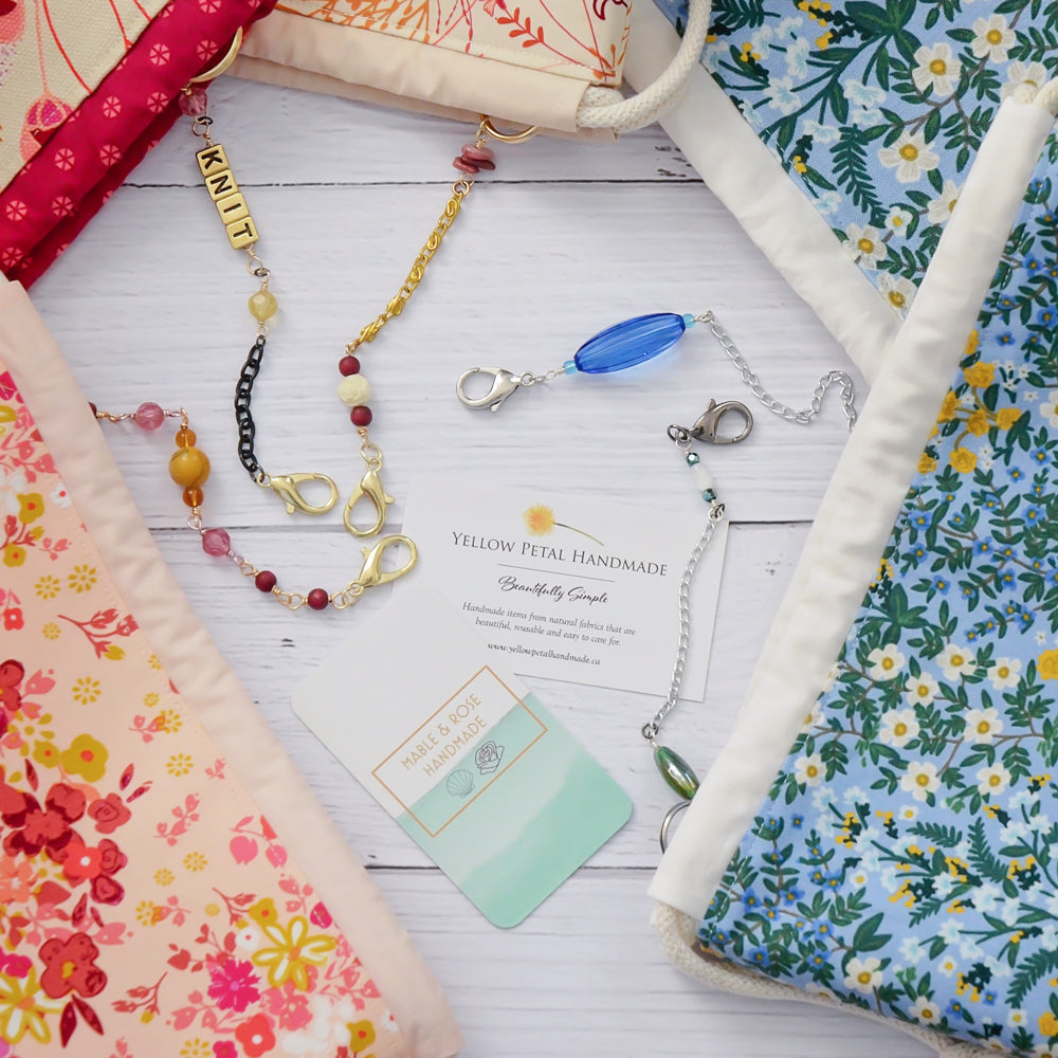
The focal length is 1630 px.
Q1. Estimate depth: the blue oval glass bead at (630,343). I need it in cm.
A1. 45.2 centimeters

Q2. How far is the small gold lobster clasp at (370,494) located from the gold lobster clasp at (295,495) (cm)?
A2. 2.1 centimeters

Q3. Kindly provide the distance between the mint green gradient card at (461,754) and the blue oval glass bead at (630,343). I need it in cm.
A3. 12.3 centimeters

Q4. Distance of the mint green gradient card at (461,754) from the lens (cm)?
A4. 44.8 centimeters

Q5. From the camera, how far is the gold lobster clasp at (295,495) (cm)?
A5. 45.5 centimeters

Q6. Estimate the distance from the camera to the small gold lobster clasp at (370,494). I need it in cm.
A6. 45.4 centimeters

